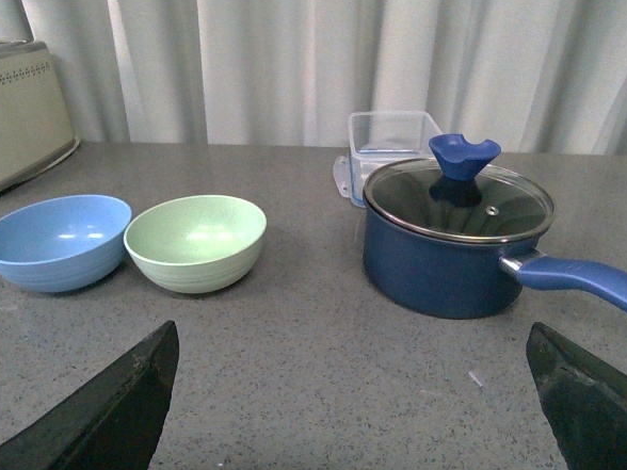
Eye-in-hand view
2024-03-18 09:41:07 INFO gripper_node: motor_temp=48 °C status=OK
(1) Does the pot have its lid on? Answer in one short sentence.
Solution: Yes, the pot has its lid on.
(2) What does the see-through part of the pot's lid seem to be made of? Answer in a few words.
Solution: Tinted glass
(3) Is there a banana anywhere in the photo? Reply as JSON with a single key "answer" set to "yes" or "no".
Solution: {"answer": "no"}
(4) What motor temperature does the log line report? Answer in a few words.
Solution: 48 °C
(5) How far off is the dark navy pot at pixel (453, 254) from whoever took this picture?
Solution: 33.6 centimeters
